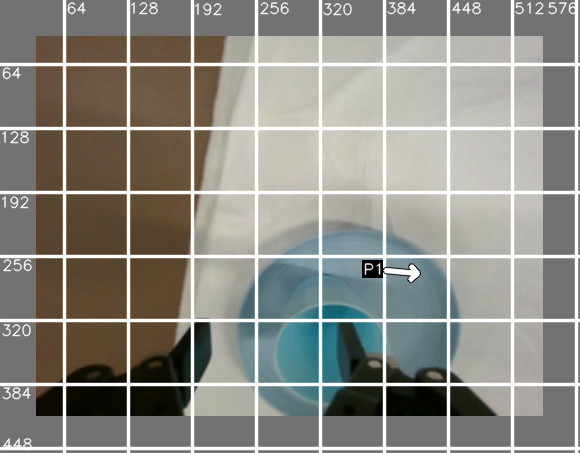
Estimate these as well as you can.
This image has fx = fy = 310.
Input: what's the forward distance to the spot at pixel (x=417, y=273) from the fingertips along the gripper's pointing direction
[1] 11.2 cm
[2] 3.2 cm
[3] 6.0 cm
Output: [1]
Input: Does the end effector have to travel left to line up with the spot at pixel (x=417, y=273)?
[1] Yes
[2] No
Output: [2]
